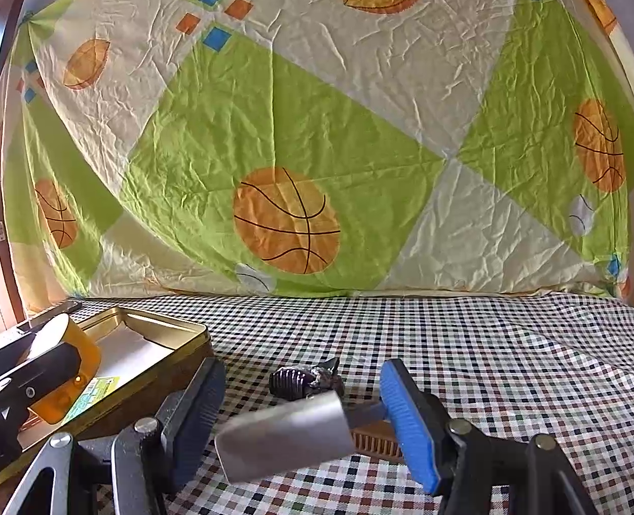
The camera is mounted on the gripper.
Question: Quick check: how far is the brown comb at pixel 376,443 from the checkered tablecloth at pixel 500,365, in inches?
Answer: 7.0 in

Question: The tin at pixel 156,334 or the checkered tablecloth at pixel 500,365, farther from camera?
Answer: the tin

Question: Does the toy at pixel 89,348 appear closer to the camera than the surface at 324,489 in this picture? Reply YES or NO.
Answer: YES

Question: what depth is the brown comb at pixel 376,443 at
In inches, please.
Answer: 7.1 in

